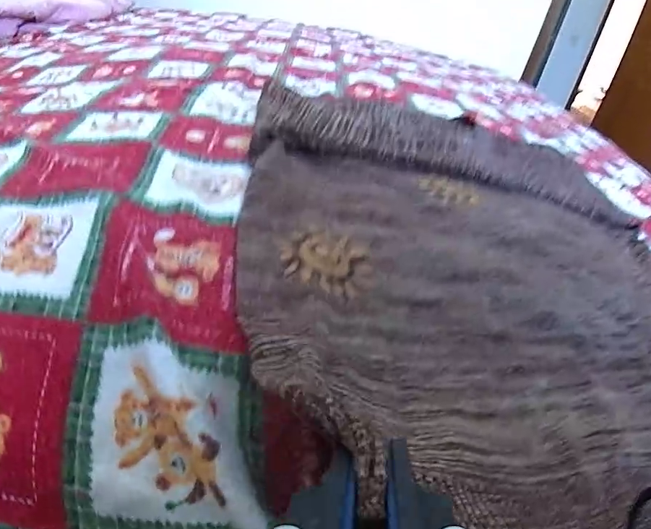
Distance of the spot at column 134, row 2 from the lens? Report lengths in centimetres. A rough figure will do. That's 126 centimetres.
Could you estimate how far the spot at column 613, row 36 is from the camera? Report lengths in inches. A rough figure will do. Around 140 inches.
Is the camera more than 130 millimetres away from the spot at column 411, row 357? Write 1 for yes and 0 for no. 1
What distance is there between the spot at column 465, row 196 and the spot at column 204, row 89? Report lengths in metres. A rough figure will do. Around 0.34 metres.
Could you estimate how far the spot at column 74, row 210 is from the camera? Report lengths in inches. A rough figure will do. Roughly 9 inches.
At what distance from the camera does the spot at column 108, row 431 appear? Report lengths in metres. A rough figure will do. Maybe 0.15 metres.
